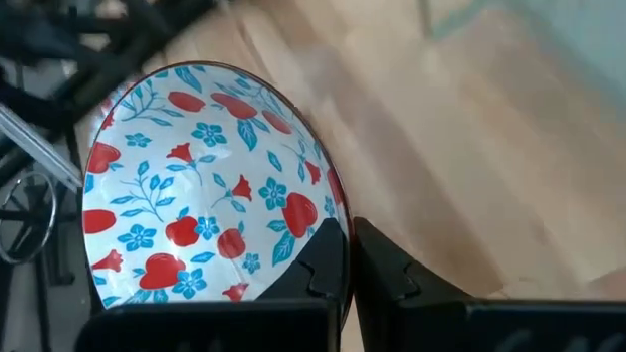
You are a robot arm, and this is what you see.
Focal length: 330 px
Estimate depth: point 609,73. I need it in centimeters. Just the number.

24.6

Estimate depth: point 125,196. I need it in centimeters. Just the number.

14.6

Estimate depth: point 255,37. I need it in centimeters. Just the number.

40.2

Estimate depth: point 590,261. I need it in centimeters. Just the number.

22.4

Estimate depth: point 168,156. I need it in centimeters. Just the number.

14.7

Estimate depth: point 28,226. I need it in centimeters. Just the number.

190.9

